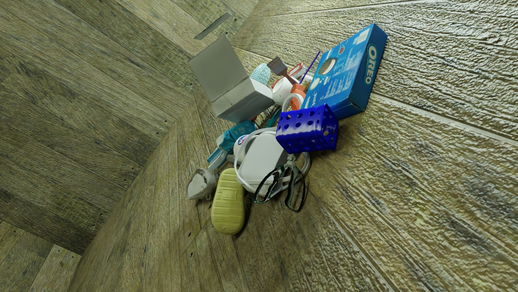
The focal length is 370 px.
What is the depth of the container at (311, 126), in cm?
84.1
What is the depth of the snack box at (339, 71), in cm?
92.8
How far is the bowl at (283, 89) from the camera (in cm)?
123.0
